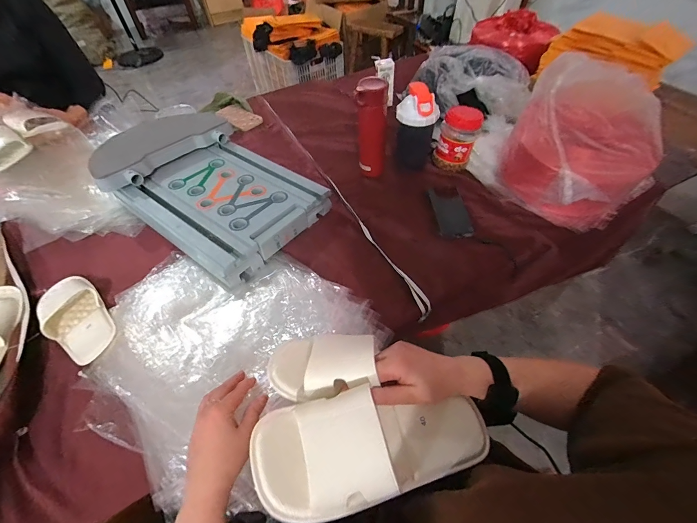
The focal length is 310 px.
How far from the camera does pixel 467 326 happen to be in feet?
4.361

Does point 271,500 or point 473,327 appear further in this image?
point 473,327

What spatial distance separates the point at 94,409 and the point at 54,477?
90mm

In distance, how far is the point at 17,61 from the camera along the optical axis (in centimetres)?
97.8

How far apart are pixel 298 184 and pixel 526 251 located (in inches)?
21.36

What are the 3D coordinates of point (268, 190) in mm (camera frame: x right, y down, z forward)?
(-185, -166, 724)

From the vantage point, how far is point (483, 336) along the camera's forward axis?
133.4cm

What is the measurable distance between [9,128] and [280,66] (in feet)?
6.807

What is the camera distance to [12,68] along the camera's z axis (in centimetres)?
97.5

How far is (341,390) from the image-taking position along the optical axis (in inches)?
15.09

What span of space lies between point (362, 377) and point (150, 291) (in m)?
0.459

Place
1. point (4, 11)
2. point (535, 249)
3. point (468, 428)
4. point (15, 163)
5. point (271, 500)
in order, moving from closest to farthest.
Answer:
point (271, 500)
point (468, 428)
point (535, 249)
point (15, 163)
point (4, 11)

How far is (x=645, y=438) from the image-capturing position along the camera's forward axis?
0.900 feet

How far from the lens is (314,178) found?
2.805 ft

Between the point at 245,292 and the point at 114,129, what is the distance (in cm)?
80.0

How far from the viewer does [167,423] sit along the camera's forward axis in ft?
1.475

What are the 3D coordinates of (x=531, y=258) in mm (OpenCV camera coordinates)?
(425, -7, 725)

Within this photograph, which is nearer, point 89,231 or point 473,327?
point 89,231

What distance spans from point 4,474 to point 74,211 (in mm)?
536

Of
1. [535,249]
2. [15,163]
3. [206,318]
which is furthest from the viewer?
[15,163]

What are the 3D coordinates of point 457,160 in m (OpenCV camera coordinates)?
(0.294, -0.272, 0.843)

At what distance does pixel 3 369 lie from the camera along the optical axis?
0.543 meters

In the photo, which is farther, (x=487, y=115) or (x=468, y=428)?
(x=487, y=115)
